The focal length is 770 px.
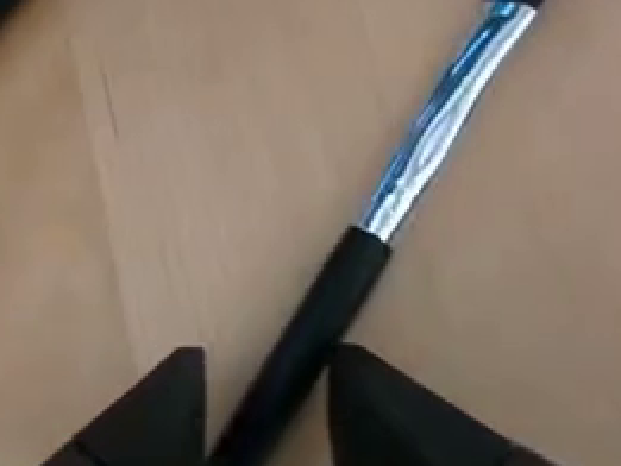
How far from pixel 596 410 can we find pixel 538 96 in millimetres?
47

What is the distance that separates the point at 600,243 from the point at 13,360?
0.295 feet

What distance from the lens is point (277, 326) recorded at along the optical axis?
0.12 metres

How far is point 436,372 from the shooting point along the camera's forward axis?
115mm

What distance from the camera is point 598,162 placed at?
4.74 inches

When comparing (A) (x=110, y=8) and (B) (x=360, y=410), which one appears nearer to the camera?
(B) (x=360, y=410)

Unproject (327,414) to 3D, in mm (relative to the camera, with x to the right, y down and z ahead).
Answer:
(2, 25, 105)

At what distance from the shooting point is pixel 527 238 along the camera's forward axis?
11.8 cm

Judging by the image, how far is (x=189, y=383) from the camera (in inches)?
3.46

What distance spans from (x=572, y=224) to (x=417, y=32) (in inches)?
1.48

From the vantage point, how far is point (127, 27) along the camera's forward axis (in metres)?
0.12

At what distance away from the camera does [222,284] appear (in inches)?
4.62

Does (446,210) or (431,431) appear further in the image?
(446,210)

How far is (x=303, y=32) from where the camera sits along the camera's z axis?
0.410ft

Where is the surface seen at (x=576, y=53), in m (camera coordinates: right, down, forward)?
(0.040, -0.027, 0.123)

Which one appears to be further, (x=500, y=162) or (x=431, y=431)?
(x=500, y=162)

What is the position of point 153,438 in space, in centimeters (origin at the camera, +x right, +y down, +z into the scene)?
(-1.5, 2.0, 7.2)

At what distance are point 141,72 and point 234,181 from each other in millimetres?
24

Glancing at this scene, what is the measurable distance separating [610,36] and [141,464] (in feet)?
0.32

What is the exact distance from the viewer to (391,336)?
4.56 inches
